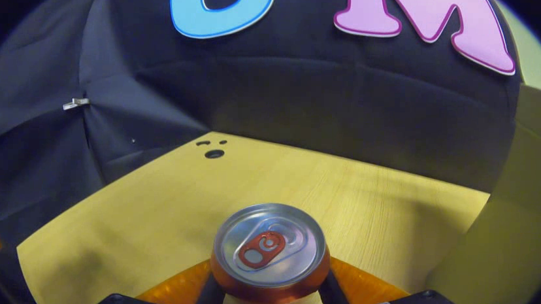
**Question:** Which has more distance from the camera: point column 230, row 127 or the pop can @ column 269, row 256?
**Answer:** My answer is point column 230, row 127.

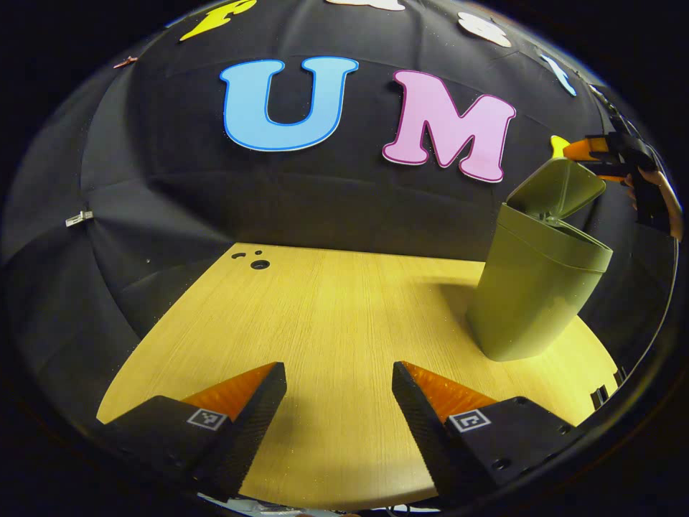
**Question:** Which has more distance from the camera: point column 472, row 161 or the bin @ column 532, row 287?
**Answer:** My answer is point column 472, row 161.

